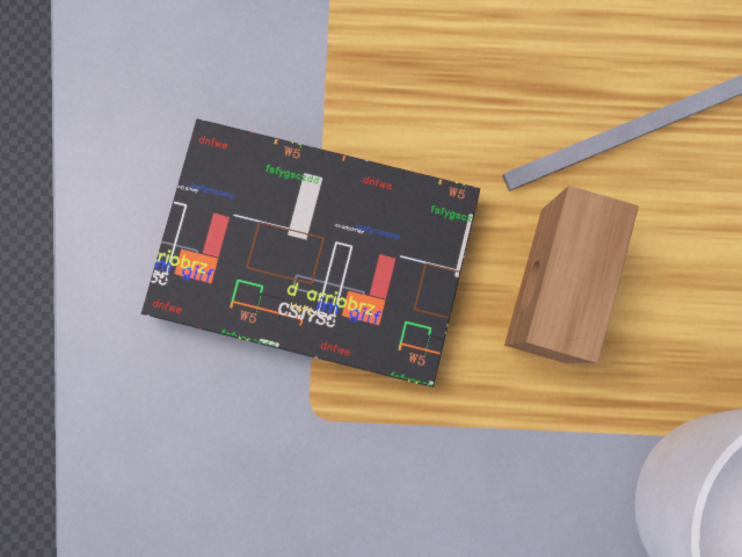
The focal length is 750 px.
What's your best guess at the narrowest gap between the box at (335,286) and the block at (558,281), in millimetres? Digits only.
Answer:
32
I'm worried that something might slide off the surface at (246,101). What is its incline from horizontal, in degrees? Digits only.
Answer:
0
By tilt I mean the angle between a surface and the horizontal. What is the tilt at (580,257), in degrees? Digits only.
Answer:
0
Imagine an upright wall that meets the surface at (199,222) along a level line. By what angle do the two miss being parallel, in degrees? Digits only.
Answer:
90
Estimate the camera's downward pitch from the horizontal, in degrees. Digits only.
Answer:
83
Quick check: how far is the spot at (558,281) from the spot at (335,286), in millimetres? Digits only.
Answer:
106
